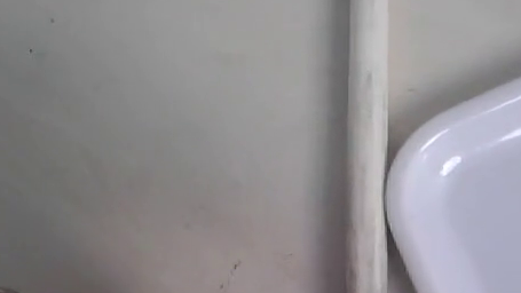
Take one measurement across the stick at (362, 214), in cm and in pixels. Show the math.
True size ≈ 1.1 cm
Opposite edges: (349, 214), (384, 214)
Size in pixels = 384 - 349 = 35 px
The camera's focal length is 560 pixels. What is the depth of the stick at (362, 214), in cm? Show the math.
Depth = focal length * true size / size in pixels = 560 * 1.1 / 35 = 17.6 cm
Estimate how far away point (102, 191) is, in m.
0.225
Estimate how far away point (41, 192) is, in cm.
23.1
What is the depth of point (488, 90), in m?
0.197
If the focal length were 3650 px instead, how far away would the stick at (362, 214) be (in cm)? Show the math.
Depth = focal length * true size / size in pixels = 3650 * 1.1 / 35 = 114.7 cm
